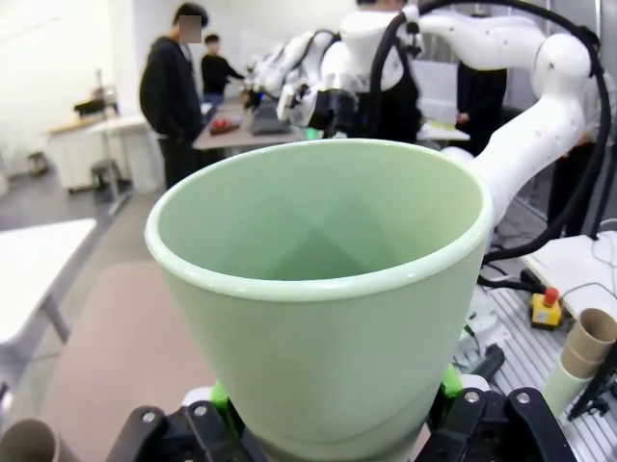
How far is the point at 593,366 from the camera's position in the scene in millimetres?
396

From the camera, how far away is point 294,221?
0.397 feet

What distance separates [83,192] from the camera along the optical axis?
11.059ft

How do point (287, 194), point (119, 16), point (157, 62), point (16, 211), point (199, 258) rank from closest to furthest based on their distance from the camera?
point (199, 258) → point (287, 194) → point (157, 62) → point (119, 16) → point (16, 211)

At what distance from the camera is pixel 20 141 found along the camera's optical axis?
3.614m

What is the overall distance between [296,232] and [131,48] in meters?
3.496

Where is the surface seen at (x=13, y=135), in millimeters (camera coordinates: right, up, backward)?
(-4143, 1430, -3531)

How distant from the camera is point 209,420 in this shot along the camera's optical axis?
89 mm

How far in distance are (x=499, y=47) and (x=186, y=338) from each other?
0.798 m

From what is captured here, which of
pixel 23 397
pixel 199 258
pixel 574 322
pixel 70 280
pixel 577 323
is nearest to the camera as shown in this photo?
pixel 199 258

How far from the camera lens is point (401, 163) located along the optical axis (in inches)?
4.12

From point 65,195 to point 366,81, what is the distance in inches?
153.60

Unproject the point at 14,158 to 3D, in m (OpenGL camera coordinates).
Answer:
(-4.206, 1.128, -3.698)

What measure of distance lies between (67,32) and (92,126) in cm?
174.8

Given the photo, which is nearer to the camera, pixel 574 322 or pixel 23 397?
pixel 574 322

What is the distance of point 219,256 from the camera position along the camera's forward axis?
0.342 feet

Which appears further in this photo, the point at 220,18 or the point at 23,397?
the point at 220,18

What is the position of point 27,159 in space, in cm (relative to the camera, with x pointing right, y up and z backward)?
(-398.2, 110.3, -377.9)

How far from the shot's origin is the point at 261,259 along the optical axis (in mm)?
119

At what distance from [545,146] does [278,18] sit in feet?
14.433

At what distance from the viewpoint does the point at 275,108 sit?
201.5cm

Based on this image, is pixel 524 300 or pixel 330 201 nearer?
pixel 330 201

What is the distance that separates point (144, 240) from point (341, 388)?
275.6 centimetres
